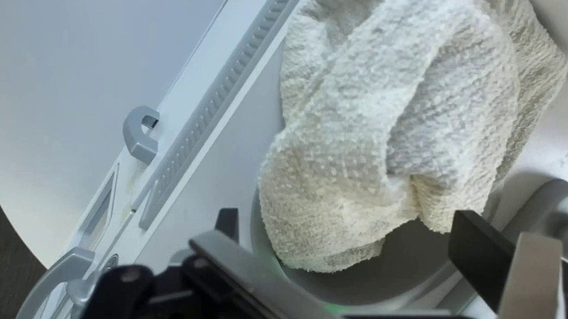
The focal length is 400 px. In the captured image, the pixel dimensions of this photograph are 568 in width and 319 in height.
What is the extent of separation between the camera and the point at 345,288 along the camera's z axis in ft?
0.828

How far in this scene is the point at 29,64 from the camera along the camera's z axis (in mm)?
529

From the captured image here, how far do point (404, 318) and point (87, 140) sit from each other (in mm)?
582

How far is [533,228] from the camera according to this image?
0.272m

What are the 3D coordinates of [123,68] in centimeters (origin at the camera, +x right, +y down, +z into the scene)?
(-22.5, -12.8, 55.3)

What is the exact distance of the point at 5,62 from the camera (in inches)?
20.56

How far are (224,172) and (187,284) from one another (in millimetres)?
81

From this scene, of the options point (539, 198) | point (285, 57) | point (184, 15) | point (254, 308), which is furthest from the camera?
point (184, 15)

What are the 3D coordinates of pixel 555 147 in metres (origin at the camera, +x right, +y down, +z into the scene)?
(0.174, -0.007, 0.261)

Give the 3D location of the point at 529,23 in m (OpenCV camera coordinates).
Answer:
(0.110, -0.061, 0.183)

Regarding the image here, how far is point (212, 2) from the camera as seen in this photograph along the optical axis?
545 millimetres

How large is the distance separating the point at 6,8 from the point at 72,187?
0.258 metres

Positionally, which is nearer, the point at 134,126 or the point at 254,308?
the point at 254,308

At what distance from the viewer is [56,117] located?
0.559m

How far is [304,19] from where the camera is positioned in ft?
0.556

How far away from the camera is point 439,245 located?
25.3 cm

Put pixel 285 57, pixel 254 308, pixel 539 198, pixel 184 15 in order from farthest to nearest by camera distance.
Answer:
pixel 184 15 → pixel 539 198 → pixel 285 57 → pixel 254 308

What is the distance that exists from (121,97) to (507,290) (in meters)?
0.562

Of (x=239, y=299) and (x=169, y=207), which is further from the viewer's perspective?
(x=169, y=207)

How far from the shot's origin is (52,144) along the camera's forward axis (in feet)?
1.873

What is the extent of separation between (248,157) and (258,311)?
104 mm

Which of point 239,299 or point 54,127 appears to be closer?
point 239,299

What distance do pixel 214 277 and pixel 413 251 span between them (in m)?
0.185
